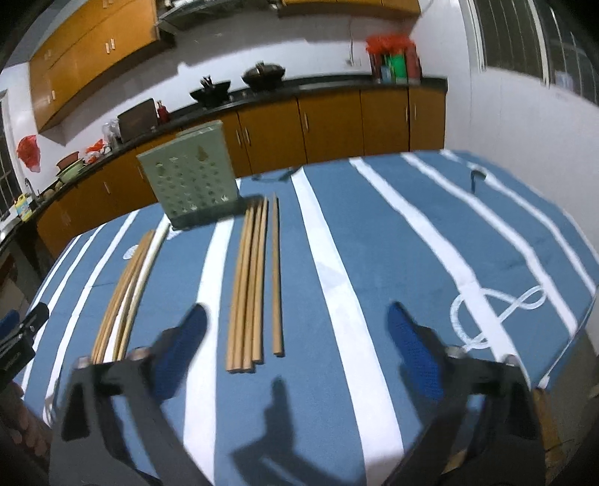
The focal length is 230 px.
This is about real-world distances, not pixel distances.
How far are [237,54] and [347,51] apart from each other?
3.090ft

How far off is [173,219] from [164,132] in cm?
129.0

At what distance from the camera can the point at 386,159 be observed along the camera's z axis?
0.463 m

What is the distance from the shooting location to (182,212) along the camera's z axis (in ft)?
1.116

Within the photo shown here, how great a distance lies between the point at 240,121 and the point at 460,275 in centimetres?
144.1

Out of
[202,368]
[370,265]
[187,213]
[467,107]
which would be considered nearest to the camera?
[202,368]

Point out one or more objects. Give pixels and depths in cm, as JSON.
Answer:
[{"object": "holder", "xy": [191, 180], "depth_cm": 30.9}]

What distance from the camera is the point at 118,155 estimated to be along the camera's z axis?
46.98 inches

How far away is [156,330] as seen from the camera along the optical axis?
199 millimetres

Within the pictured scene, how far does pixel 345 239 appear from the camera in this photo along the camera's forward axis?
270 mm

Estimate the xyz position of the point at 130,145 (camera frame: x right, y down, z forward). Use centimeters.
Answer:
(-117.1, -69.1, 118.3)

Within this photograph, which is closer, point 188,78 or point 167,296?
point 167,296

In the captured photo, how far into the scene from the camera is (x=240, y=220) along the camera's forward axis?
1.123ft

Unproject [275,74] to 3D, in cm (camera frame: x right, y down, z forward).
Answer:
(-15.6, -116.6, 127.0)

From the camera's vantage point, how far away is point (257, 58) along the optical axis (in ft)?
4.654

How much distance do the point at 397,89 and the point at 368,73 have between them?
587 mm

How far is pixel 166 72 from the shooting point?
4.323ft

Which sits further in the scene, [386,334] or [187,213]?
[187,213]
